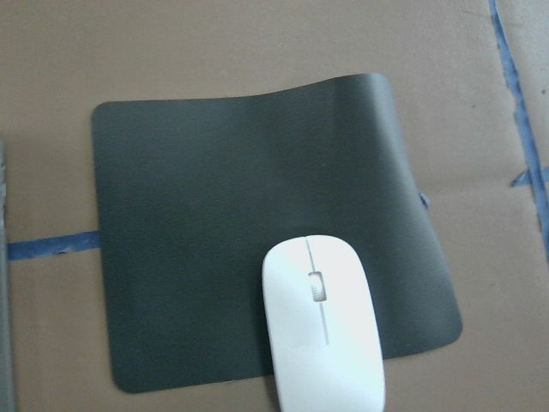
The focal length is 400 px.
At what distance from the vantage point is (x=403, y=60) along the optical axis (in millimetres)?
262

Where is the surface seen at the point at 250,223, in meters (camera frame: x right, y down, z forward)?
(-0.015, 0.009, 0.235)

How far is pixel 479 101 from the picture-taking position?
0.27 meters

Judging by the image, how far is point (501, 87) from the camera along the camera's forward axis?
0.27 m

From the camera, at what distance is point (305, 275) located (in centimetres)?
21.5

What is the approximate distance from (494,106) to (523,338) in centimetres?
15.1

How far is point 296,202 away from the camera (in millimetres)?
239

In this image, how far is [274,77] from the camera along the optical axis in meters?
0.25

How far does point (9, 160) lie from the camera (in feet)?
0.72

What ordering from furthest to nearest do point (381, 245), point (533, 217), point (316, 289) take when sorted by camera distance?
point (533, 217), point (381, 245), point (316, 289)

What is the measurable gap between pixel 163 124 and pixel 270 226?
87mm

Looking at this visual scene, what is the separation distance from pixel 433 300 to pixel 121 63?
23.4 centimetres

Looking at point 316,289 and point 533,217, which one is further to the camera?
point 533,217

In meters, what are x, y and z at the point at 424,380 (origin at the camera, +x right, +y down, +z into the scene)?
(0.089, 0.103, 0.237)

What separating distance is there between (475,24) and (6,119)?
30.3cm

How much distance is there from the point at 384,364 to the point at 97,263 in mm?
175

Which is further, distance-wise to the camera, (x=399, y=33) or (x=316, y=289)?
(x=399, y=33)

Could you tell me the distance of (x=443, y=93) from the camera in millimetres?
262

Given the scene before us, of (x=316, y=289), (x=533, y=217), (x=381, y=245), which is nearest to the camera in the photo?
(x=316, y=289)

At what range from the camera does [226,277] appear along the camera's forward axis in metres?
0.23

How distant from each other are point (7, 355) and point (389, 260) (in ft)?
0.70

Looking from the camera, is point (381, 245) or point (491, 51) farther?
point (491, 51)

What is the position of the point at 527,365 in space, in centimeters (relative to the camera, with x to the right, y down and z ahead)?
(15.7, 9.8, 24.7)
